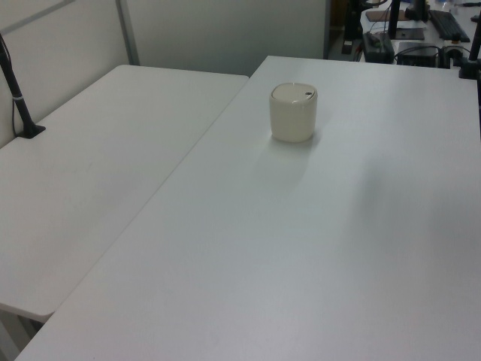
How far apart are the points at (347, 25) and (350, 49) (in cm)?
7.1
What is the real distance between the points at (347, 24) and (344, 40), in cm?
5.3
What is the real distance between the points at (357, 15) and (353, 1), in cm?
3.7
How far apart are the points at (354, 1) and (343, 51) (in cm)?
11.0
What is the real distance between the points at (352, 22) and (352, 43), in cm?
6.3
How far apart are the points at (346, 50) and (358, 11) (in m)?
0.09
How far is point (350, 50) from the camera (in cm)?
104.2
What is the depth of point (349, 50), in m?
1.03
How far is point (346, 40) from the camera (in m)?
1.02
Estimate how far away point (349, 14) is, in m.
0.97
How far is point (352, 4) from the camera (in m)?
0.98
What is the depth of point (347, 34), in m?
1.00
